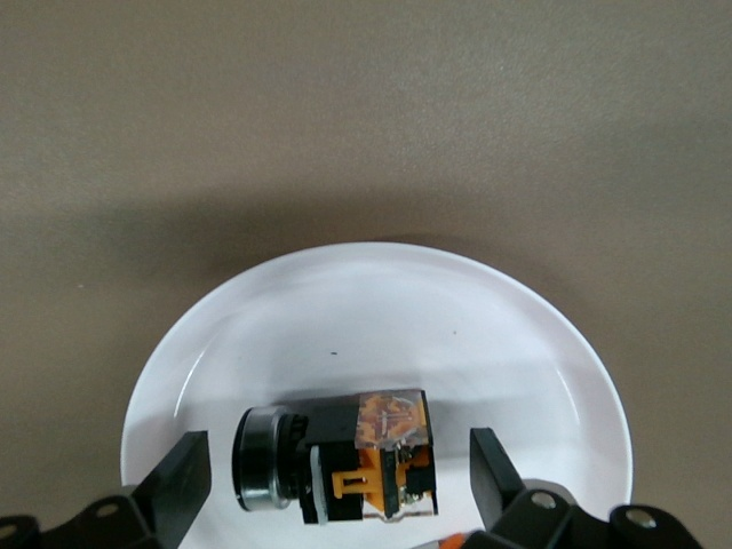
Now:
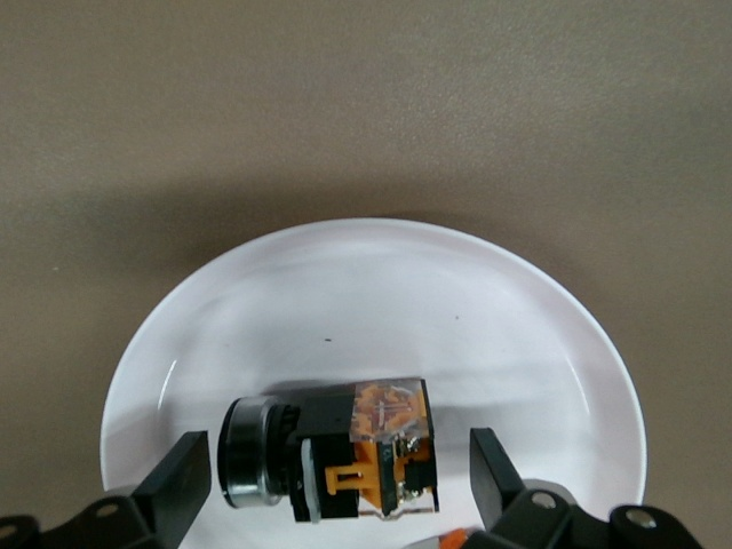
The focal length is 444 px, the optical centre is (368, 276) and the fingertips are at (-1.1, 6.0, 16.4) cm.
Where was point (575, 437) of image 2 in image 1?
[567, 441]
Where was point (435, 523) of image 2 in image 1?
[434, 526]
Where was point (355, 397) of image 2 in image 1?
[359, 407]
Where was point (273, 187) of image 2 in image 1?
[284, 210]
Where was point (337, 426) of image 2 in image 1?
[343, 434]
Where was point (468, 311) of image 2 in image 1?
[465, 326]
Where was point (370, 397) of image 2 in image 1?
[373, 407]
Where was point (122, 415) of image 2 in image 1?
[142, 424]
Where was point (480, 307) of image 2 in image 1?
[476, 322]
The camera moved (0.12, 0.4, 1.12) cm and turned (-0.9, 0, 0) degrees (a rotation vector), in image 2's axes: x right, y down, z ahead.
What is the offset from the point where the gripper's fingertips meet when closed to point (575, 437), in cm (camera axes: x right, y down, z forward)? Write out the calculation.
Same point in image 1: (567, 441)
Lens distortion: small
Without the rotation = (567, 441) rotated by (0.9, 0, 0) degrees = (566, 433)
Disparity in x = 566 - 575 = -9 px, too small to triangulate
Depth ≈ 15.8 cm
Right of the camera ≈ 7.5 cm
Down from the camera ≈ 5.8 cm
Offset = (right, down, depth) - fingertips = (7.5, 5.8, 15.8) - (-1.1, 6.0, 16.4) = (8.6, -0.2, -0.6) cm
Is that point where the fingertips would close? no
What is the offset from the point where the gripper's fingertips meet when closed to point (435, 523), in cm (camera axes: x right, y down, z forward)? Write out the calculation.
Same point in image 1: (434, 526)
Lens distortion: small
Without the rotation = (434, 526) rotated by (0.9, 0, 0) degrees = (433, 517)
Disparity in y = 517 - 523 = -6 px, too small to triangulate
Depth ≈ 17.1 cm
Right of the camera = (x - centre x) * depth / focal length = (435 - 368) * 17.1 / 444 = 2.6 cm
Down from the camera = (y - centre y) * depth / focal length = (523 - 276) * 17.1 / 444 = 9.5 cm
Offset = (right, down, depth) - fingertips = (2.6, 9.5, 17.1) - (-1.1, 6.0, 16.4) = (3.7, 3.5, 0.7) cm
Is that point where the fingertips would close? no
